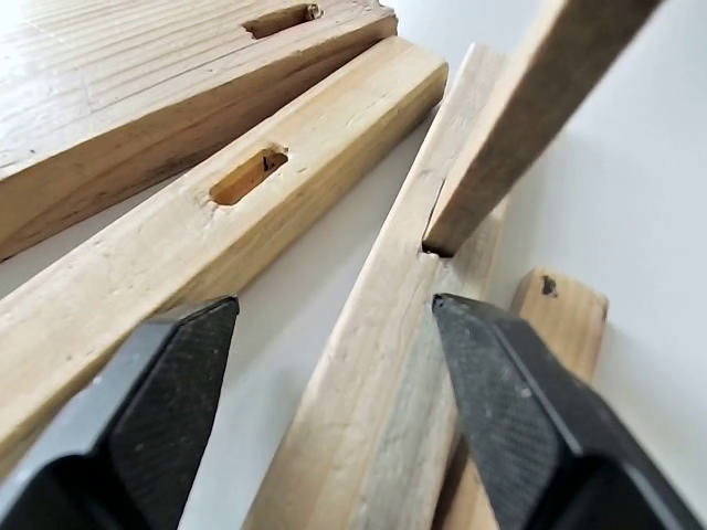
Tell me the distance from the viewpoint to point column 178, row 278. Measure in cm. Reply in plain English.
9.2 cm.

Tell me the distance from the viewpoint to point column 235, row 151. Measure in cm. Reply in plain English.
11.5 cm.

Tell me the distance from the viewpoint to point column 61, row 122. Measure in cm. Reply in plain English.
10.6 cm.

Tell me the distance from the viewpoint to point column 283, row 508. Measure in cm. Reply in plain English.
7.2 cm.

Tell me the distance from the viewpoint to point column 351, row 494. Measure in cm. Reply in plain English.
7.3 cm.

